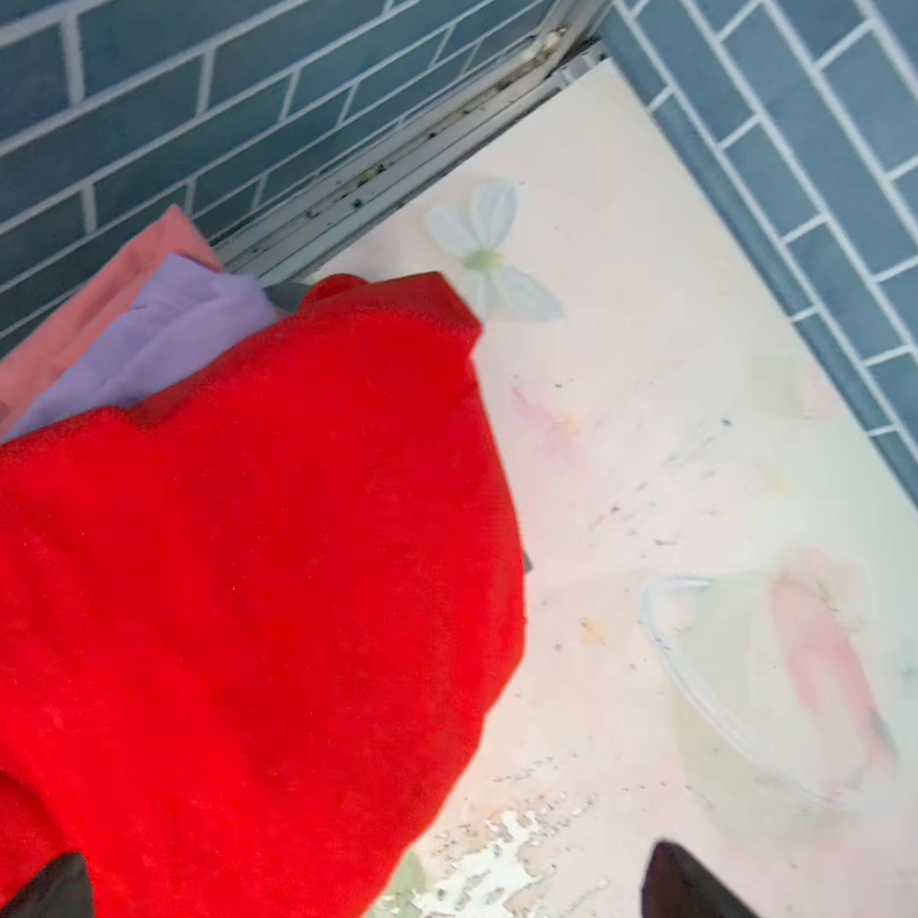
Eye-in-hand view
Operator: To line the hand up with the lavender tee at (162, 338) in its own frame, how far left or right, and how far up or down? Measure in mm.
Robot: 84 millimeters left; 24 millimeters up
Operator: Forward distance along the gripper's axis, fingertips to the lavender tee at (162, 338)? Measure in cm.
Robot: 18.1 centimeters
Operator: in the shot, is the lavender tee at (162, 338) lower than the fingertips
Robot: no
